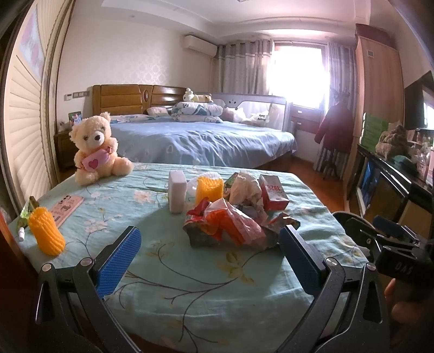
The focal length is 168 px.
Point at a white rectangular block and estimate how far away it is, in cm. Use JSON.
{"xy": [177, 194], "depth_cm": 31.8}
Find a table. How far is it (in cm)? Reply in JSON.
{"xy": [190, 285], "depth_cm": 19.0}
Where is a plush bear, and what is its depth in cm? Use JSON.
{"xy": [98, 146], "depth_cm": 40.4}
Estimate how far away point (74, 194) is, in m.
0.352
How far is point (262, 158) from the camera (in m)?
1.193
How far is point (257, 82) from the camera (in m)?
2.662
